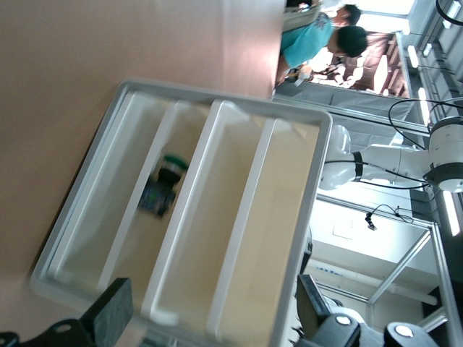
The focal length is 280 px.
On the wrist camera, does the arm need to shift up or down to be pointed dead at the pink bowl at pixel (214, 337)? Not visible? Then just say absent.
absent
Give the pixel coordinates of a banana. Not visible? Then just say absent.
absent
Locate the green-capped button and estimate the distance from the camera (millimeters). Not visible? Then just say absent.
(164, 185), 353 millimetres
